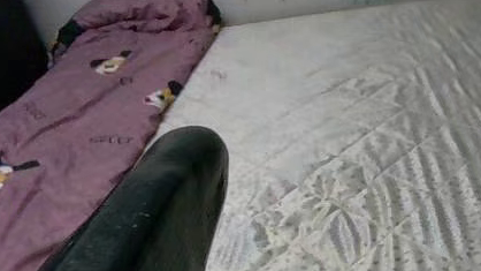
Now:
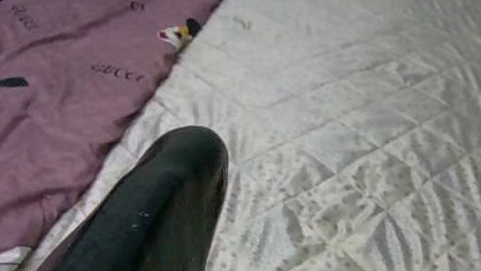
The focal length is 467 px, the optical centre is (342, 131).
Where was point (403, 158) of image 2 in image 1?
[356, 160]
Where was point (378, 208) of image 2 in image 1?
[333, 207]
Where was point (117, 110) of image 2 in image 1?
[112, 170]
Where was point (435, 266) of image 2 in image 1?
[381, 245]
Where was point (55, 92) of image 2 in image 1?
[61, 166]
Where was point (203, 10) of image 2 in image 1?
[182, 72]
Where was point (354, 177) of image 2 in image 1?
[314, 185]
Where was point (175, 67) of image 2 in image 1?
[161, 125]
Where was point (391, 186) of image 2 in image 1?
[344, 186]
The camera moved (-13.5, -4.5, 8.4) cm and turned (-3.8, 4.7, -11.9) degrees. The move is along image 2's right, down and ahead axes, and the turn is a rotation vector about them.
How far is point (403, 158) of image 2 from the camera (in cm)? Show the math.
Same point in image 1: (356, 160)
Lens distortion: small
Without the rotation = (356, 160) rotated by (3.8, -4.7, 11.9) degrees = (315, 128)
Parallax in x = 315 - 403 = -88 px
Pixels from centre = 315 - 342 = -27 px
Depth = (focal length · move right - pixels from centre · move ahead) / parallax = (467 · (-13.5) - (-27) · 8.4) / (-88) = (-6304.5 - (-226.8)) / (-88) = -6077.7 / (-88) = 69.1 cm
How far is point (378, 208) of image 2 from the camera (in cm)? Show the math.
Same point in image 1: (333, 207)
Lens distortion: small
Without the rotation = (333, 207) rotated by (3.8, -4.7, 11.9) degrees = (283, 169)
Parallax in x = 283 - 378 = -95 px
Pixels from centre = 283 - 342 = -59 px
Depth = (focal length · move right - pixels from centre · move ahead) / parallax = (467 · (-13.5) - (-59) · 8.4) / (-95) = (-6304.5 - (-495.6)) / (-95) = -5808.9 / (-95) = 61.1 cm
